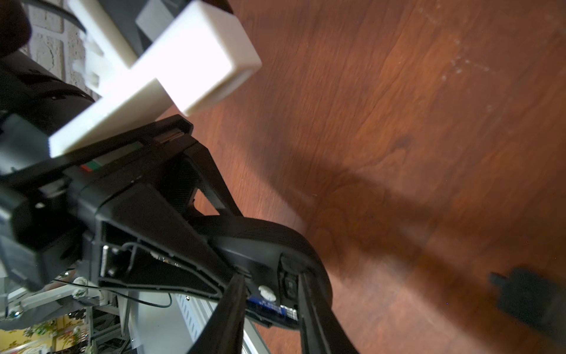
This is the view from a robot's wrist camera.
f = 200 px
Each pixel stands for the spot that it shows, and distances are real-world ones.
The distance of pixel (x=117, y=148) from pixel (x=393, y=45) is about sixteen centimetres.
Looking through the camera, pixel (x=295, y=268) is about ten centimetres away.
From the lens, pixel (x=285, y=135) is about eighteen centimetres away.
